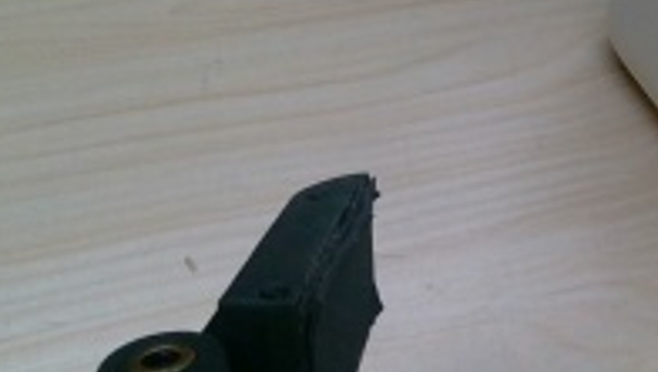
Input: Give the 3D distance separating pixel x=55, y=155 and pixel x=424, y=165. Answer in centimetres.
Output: approx. 11.7 centimetres
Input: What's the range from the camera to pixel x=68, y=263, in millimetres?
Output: approx. 227 millimetres
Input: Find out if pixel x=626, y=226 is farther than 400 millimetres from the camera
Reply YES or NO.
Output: NO
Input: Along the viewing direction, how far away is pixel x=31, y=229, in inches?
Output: approx. 9.2 inches
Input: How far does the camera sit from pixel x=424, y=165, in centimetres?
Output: approx. 24.5 centimetres
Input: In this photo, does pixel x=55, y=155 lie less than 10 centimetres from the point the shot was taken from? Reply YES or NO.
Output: NO
